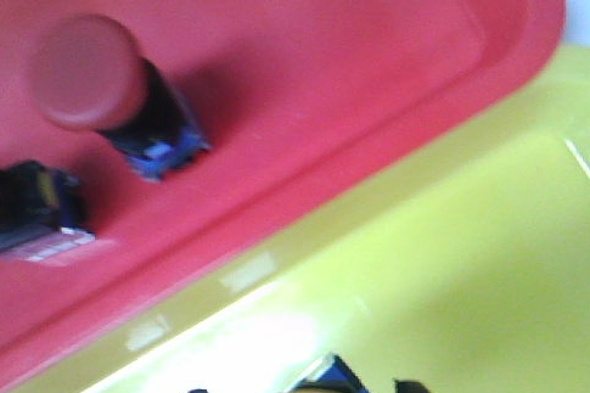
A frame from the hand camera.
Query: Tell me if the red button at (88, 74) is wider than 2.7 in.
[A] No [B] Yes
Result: [A] No
